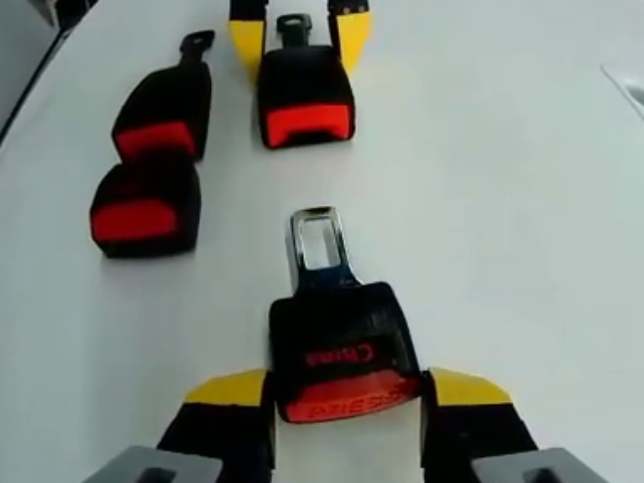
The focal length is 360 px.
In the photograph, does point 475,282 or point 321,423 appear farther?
point 475,282

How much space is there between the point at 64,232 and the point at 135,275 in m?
0.06

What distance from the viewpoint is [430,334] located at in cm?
14.0

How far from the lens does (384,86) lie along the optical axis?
0.714 ft

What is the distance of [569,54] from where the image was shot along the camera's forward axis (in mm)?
260

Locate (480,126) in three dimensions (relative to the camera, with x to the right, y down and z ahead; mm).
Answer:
(99, -71, 200)

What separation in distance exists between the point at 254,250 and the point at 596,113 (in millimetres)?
281

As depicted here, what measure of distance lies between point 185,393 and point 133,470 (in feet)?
0.26

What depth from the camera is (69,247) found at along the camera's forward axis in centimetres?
16.3

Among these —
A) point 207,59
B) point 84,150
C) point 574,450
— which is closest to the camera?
point 574,450

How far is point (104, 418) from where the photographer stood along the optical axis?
0.12 m

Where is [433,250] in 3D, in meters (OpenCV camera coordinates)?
(0.051, 0.004, 0.159)

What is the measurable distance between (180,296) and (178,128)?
0.275ft

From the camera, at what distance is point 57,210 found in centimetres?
17.6

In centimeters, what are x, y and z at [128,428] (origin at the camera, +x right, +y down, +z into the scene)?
(-8.3, 8.0, 12.0)

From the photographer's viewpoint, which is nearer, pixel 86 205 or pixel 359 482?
pixel 359 482

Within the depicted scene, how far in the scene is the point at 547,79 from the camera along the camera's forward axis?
0.761 ft

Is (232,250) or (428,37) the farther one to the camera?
(428,37)

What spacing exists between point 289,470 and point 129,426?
6.9cm

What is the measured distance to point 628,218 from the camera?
6.50 inches

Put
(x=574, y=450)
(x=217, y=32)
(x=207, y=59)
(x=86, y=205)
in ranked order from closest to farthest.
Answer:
(x=574, y=450) → (x=86, y=205) → (x=207, y=59) → (x=217, y=32)

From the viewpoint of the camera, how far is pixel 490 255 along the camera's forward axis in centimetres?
15.7

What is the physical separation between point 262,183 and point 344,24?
0.360ft
